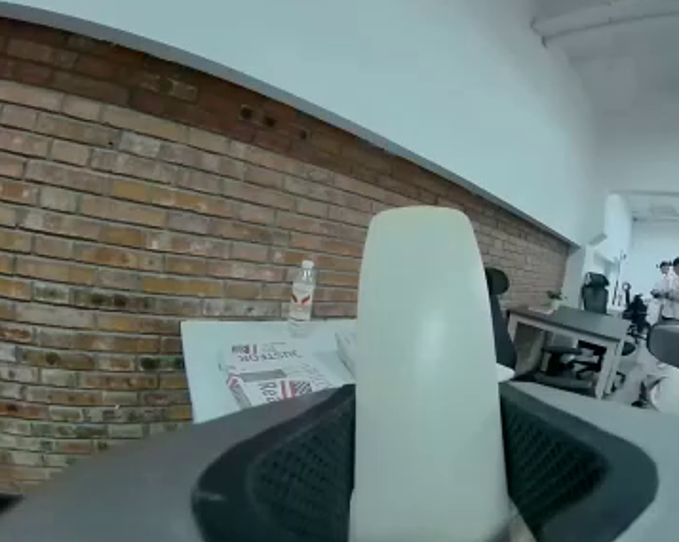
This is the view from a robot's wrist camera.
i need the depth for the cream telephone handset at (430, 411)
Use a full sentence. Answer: The depth of the cream telephone handset at (430, 411) is 79 millimetres.
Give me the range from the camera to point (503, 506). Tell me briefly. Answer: The distance from the camera to point (503, 506) is 65 millimetres.
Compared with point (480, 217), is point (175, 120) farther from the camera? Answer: nope
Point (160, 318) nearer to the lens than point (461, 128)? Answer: yep
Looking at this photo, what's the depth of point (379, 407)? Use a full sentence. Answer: Seen from the camera, point (379, 407) lies at a depth of 86 millimetres.
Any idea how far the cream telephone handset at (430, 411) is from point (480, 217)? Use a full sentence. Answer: A straight line from the cream telephone handset at (430, 411) to point (480, 217) would be 1639 millimetres long.
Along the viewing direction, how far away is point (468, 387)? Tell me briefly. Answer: The range from the camera to point (468, 387) is 77 millimetres.
